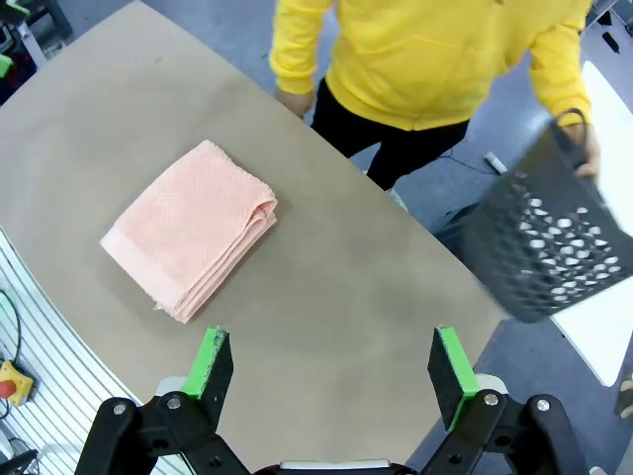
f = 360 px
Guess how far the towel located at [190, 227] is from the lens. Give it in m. 0.554 m
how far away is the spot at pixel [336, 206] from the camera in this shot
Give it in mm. 675 mm
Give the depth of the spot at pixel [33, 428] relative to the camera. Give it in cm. 56.5 cm
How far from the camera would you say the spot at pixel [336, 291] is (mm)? 638 mm
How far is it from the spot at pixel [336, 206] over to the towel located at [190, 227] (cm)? 27.4 cm
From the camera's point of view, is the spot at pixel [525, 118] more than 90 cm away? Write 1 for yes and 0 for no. 1
